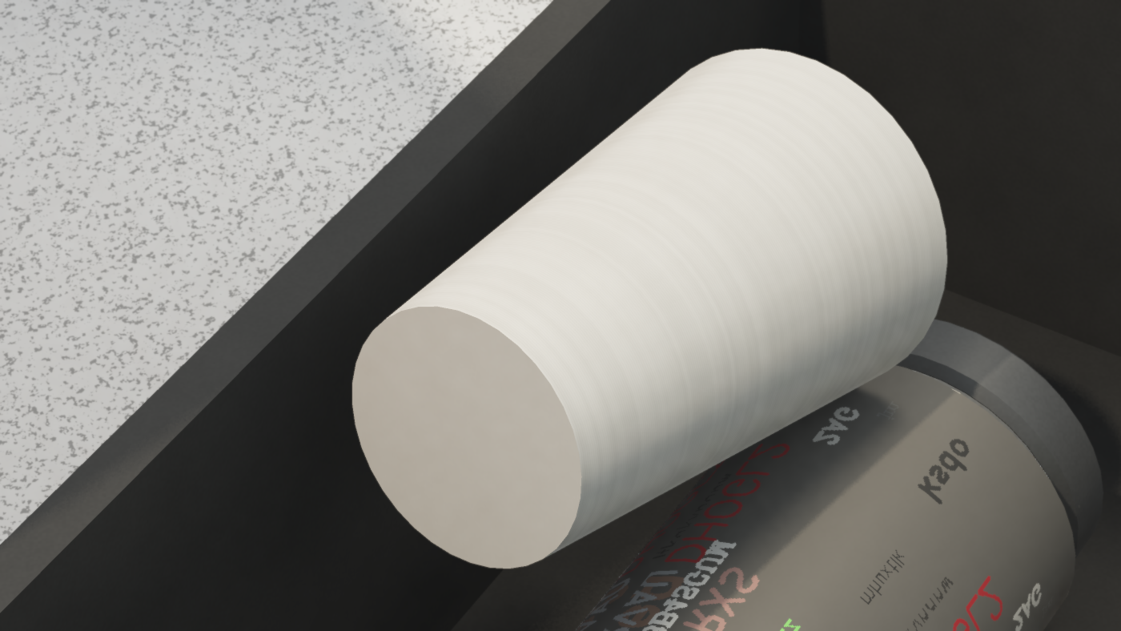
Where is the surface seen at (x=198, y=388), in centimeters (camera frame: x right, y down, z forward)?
(-6.1, 1.2, 54.9)

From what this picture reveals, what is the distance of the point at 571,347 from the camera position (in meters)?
0.524

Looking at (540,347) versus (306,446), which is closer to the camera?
(540,347)

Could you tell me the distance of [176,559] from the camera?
556 mm

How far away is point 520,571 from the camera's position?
2.213 ft

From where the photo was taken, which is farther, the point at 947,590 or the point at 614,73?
the point at 614,73

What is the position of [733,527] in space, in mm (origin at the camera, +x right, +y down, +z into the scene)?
(31, 38, 589)

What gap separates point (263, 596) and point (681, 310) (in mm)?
102

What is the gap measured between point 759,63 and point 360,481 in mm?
107

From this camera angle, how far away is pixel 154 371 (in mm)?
726

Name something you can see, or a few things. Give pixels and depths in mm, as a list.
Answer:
- jar (883, 511): 590 mm

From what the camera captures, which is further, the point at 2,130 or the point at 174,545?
the point at 2,130

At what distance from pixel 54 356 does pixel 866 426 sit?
213mm

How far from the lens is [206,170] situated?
777mm

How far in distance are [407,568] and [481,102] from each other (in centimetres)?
9.6

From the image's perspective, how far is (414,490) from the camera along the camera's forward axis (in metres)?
0.546

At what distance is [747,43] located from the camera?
0.688 metres

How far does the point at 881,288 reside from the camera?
1.889 ft
